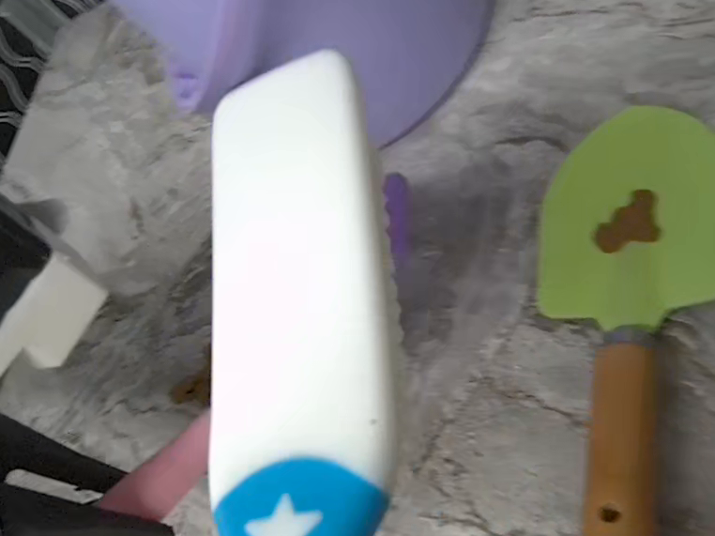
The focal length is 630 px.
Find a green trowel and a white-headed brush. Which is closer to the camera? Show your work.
Green trowel: pixel (640, 211), depth ≈ 27.1 cm
White-headed brush: pixel (298, 243), depth ≈ 11.7 cm
Depths: 11.7 < 27.1
Closer: white-headed brush
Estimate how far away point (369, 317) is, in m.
0.106
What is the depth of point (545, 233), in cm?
29.2
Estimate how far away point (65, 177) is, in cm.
61.8
